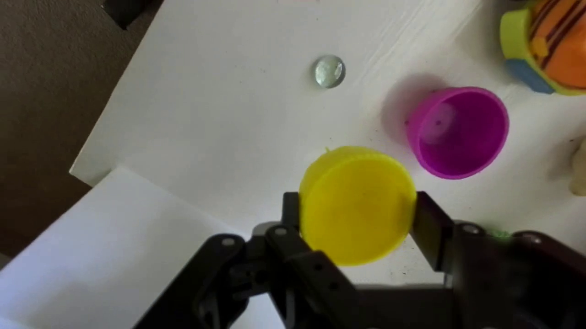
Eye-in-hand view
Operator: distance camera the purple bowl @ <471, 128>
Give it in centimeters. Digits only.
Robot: 23.4
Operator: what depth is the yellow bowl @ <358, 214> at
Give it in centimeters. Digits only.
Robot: 16.3
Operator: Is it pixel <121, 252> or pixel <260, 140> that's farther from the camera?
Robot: pixel <260, 140>
